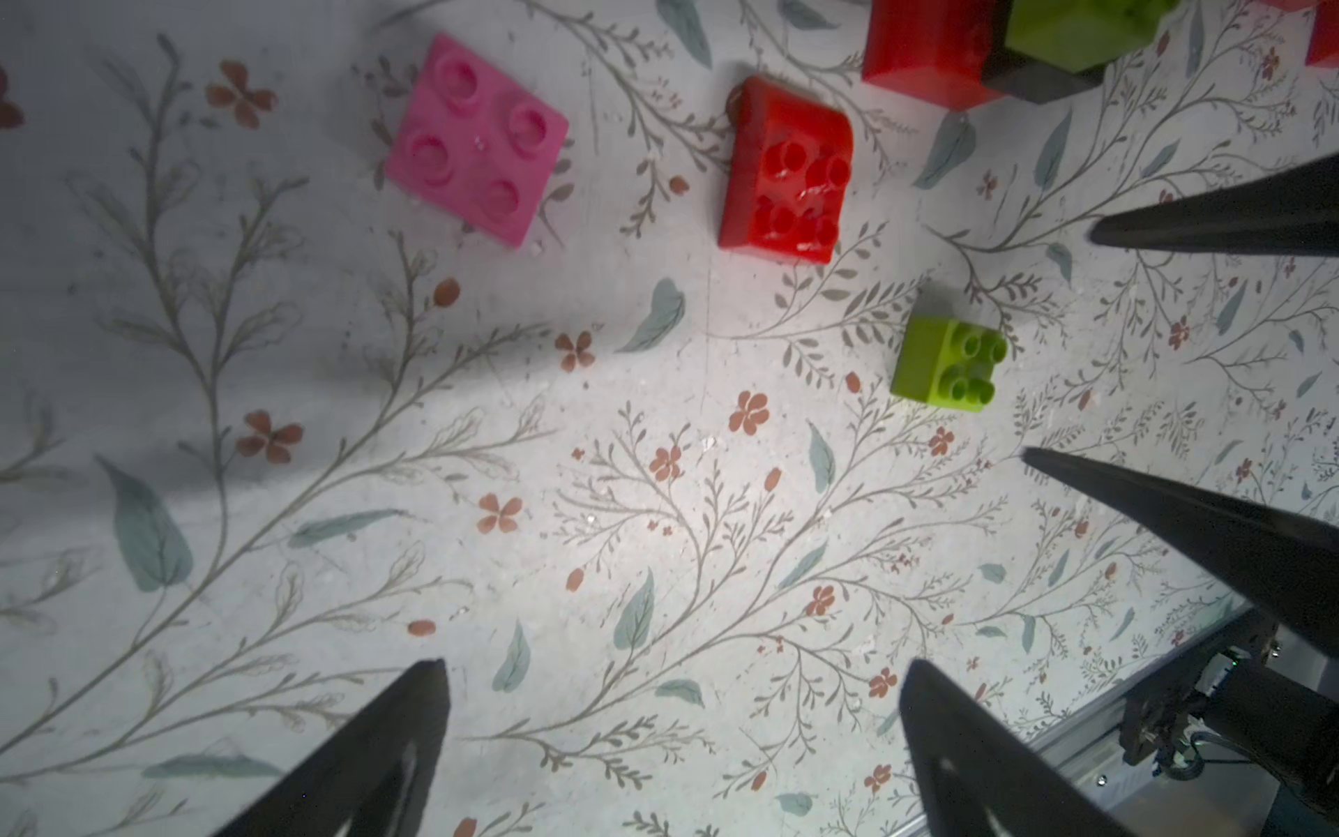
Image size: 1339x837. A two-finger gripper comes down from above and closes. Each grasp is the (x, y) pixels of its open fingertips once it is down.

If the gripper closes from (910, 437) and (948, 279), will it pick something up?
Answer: Yes

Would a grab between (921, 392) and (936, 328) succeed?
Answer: No

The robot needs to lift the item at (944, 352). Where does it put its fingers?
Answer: [[923, 418], [947, 301]]

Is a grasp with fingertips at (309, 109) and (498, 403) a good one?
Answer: No

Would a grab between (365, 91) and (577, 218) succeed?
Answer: Yes

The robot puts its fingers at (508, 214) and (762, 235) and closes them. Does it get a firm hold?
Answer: No

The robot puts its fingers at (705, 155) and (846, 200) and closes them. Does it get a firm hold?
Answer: Yes

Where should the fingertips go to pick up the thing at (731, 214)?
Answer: [[700, 78], [842, 265]]

